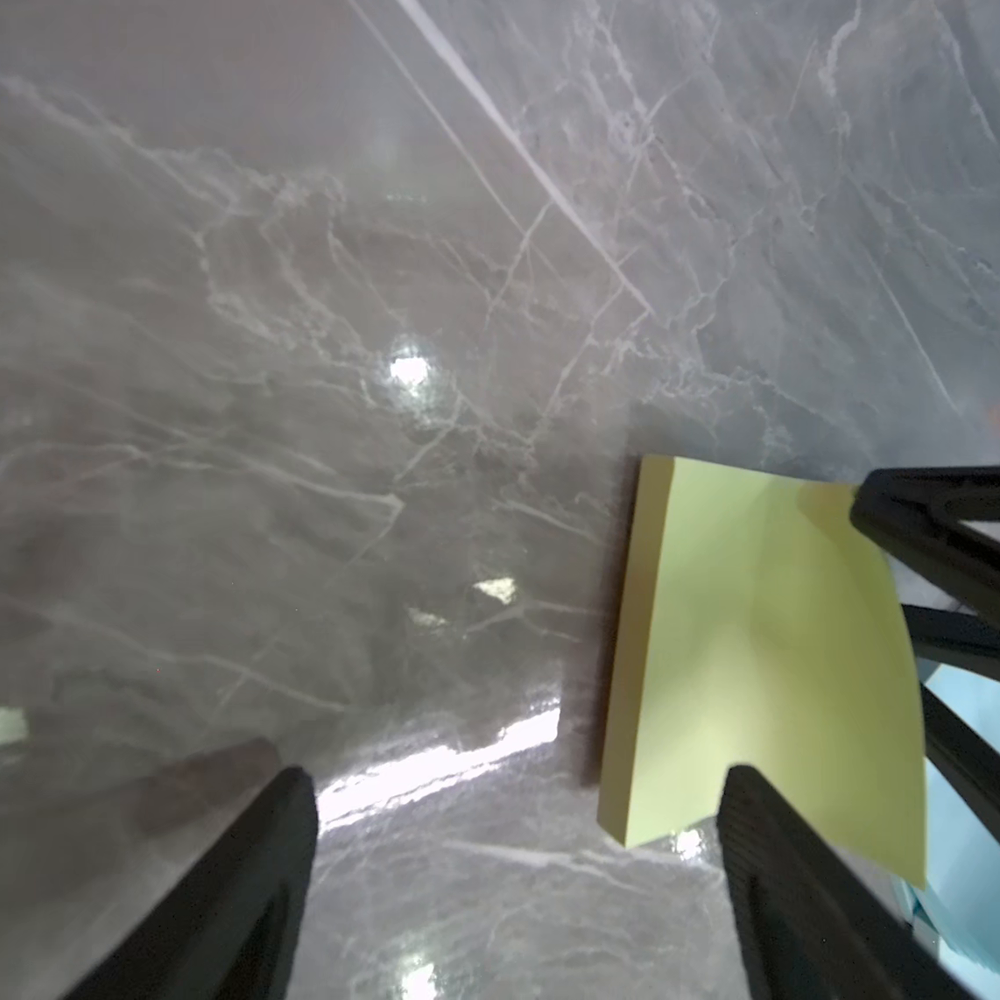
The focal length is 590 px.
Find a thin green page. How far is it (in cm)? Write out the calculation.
Position in the image: (764, 655)
Edges: (617, 647), (918, 688)
Size in the image = sqrt((918 - 617)**2 + (688 - 647)**2) = 304 px
Physical size ~ 6.6 cm
Depth = focal length * physical size / size in the image = 590 * 6.6 / 304 = 12.8 cm
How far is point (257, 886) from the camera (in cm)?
7.1
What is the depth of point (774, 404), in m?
0.153
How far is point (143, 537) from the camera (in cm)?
9.2
